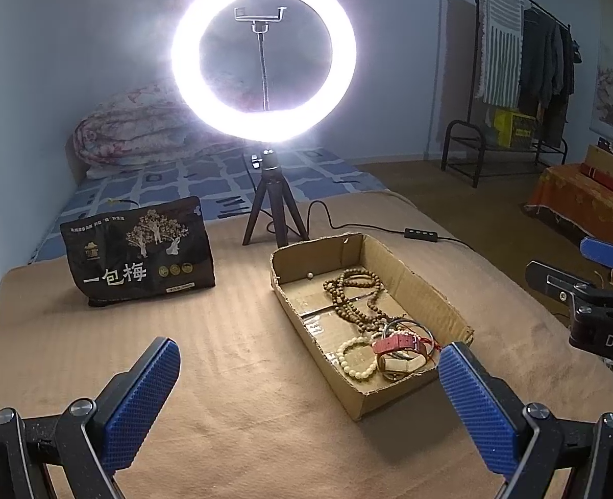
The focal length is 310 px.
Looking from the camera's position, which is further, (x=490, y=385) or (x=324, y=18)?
(x=324, y=18)

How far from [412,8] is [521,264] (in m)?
1.700

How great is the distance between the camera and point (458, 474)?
0.762 ft

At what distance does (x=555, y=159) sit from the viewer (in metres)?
2.345

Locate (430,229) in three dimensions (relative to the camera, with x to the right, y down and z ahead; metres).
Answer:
(0.271, -0.044, 0.653)

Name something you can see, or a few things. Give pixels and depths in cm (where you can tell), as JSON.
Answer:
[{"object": "lit ring light", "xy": [262, 54]}, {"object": "black snack bag", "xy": [140, 251], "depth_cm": 42.8}, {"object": "small black tripod", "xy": [275, 217], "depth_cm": 50.1}, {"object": "tan blanket", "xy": [227, 420], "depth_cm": 29.6}]

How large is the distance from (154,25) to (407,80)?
1575 mm

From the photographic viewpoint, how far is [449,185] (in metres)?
1.785

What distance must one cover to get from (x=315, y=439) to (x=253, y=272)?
30.2cm

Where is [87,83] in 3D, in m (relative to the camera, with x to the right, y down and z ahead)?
(-1.035, -0.788, 1.060)

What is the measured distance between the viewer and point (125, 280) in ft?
1.414

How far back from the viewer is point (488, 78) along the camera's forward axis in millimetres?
1540

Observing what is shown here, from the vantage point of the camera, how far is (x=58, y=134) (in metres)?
0.808

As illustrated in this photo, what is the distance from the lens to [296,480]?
24.2cm

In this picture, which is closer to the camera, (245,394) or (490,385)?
(490,385)

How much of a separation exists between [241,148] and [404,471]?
3.968ft

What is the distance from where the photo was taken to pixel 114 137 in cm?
94.8

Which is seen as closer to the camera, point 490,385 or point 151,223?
point 490,385
